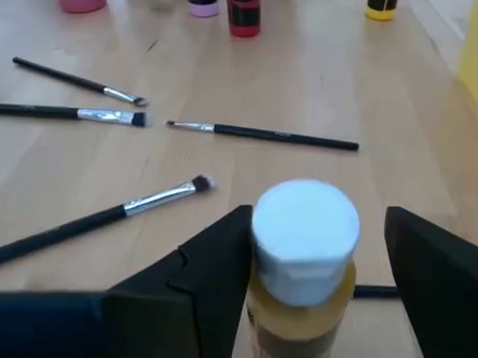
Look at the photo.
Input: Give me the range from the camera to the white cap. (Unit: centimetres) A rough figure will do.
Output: 9
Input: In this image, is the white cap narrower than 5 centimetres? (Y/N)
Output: Y.
